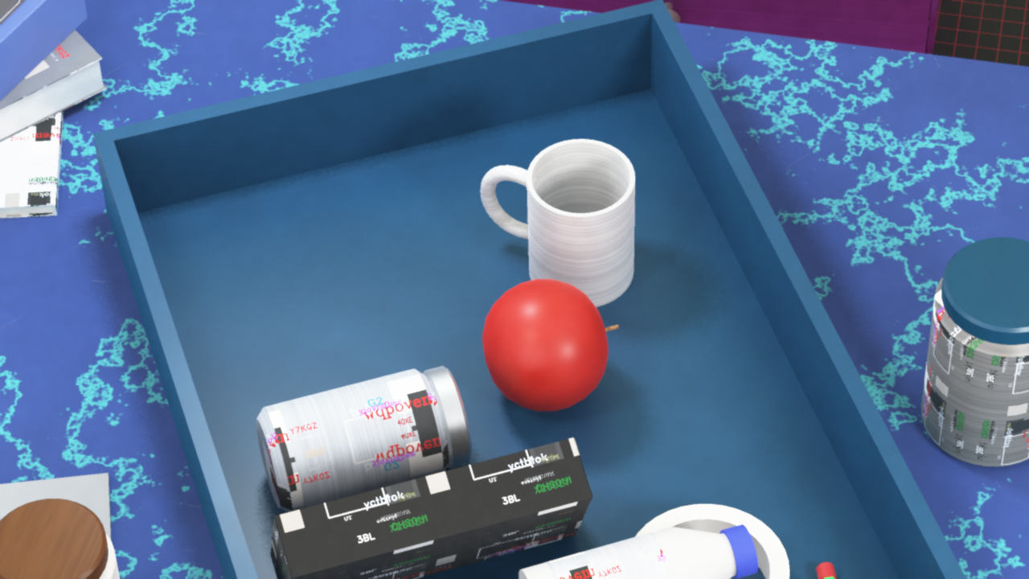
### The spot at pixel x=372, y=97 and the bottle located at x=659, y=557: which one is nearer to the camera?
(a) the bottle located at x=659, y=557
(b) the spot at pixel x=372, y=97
a

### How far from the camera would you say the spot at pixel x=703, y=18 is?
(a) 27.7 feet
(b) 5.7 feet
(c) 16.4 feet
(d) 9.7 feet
d

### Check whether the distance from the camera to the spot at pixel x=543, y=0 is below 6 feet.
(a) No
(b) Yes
a

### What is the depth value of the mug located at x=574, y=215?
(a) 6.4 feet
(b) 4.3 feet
a

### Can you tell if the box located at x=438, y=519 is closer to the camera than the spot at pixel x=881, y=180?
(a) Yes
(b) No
a

